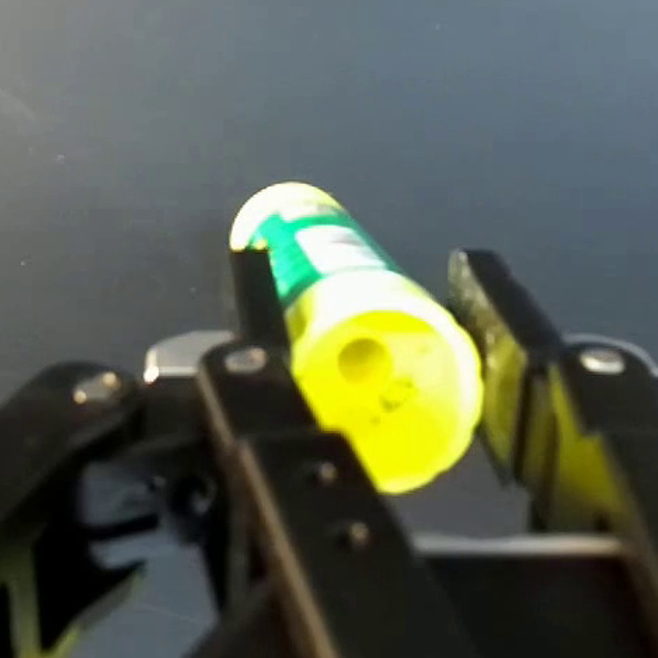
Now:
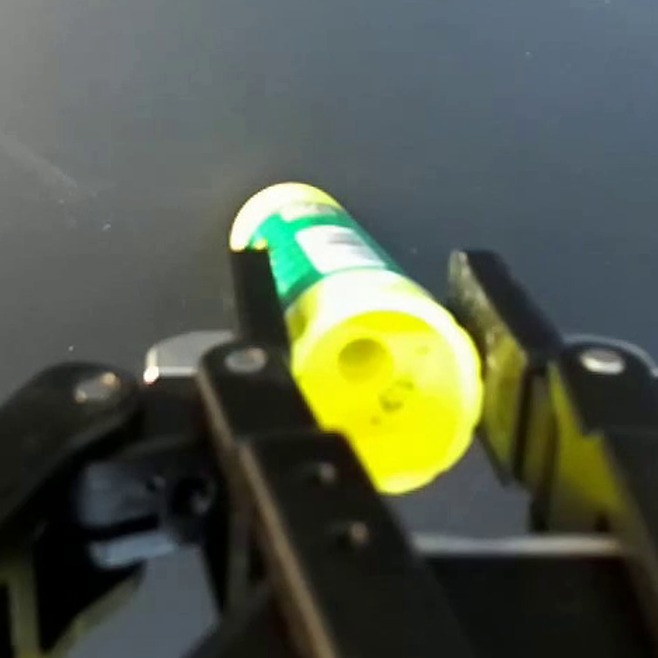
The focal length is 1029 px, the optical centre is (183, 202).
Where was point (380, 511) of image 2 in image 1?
on the gripper
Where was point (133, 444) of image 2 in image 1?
on the gripper
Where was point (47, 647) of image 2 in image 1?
on the gripper
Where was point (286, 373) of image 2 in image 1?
on the gripper
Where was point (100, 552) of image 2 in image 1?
on the gripper
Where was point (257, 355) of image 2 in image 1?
on the gripper
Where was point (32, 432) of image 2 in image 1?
on the gripper
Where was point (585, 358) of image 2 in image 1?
on the gripper
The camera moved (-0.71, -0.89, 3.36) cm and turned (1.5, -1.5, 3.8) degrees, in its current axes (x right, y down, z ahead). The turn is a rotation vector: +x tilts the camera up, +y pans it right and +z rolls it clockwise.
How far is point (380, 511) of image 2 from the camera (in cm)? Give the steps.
In image 1: it moves with the camera, so can't triangulate
Depth by eye: about 9.3 cm
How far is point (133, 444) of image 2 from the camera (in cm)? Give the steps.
In image 1: it moves with the camera, so can't triangulate
Depth by eye: about 11.8 cm
